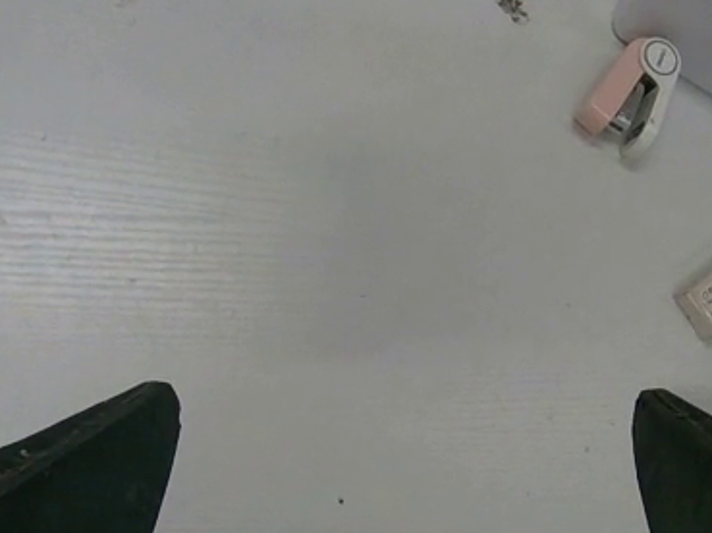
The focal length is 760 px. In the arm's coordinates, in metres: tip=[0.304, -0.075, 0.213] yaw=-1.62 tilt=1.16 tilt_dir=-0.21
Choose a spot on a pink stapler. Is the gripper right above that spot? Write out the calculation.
Pink stapler: pixel (622, 111)
Spot straight below the gripper: (266, 458)
Error right in the image: about 0.173 m
Error up in the image: about 0.185 m
Image right, in the arm's axes = (cos(yaw), sin(yaw)) = (cos(-1.62), sin(-1.62)) = (-0.049, -0.999)
Image up, in the arm's axes = (-sin(yaw), cos(yaw)) = (0.999, -0.049)
Move = error right * image right + error up * image up = 0.173 * (-0.049, -0.999) + 0.185 * (0.999, -0.049) = (0.176, -0.182) m
Target = tip + move = (0.304, -0.075) + (0.176, -0.182) = (0.480, -0.257) m
Length of the move = sqrt(0.176^2 + (-0.182)^2) = 0.253 m
Lined up (within 0.02 m)? 0.253 >= 0.02, so no
